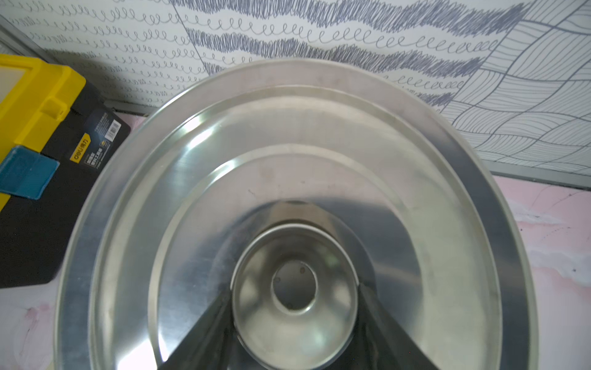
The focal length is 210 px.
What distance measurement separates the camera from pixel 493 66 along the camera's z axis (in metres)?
0.264

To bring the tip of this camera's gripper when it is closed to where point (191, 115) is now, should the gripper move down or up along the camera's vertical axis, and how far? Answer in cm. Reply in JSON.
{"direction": "up", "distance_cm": 8.6}

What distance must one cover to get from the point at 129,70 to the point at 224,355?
553 millimetres

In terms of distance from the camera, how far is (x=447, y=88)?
0.303 m

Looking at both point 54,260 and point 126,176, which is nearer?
point 126,176

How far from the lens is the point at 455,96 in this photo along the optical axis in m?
0.312

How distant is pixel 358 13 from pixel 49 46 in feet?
1.984

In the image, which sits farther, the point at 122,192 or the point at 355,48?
the point at 355,48

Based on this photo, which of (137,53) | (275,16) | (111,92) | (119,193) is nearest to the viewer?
(119,193)

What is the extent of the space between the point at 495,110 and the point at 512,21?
0.454 ft

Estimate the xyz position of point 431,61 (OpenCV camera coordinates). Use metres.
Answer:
(0.185, -0.147, 0.274)

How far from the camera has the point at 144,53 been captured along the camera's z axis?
14.79 inches

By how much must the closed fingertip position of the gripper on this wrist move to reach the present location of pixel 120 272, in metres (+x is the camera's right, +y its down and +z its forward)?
(-0.092, -0.005, 0.014)

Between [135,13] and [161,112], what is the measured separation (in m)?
0.317

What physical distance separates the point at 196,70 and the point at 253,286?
1.358 feet

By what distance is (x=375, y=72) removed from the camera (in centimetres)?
30.7

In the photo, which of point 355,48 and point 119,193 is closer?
point 119,193

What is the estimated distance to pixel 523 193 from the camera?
0.385 m

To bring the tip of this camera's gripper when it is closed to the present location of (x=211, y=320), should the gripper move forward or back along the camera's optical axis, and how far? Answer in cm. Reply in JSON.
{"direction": "back", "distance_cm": 3.4}

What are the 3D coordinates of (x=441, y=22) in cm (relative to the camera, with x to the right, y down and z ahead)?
(17.0, -16.7, 23.4)

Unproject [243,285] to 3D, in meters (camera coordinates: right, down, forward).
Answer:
(-0.019, 0.037, 0.078)

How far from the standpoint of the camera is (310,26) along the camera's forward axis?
0.270 meters

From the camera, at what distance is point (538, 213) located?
37.1cm

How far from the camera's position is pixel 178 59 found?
37.4 cm

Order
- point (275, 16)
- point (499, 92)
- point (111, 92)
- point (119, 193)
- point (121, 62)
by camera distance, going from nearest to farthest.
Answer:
1. point (119, 193)
2. point (275, 16)
3. point (499, 92)
4. point (121, 62)
5. point (111, 92)

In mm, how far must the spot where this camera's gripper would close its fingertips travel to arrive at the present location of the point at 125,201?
103
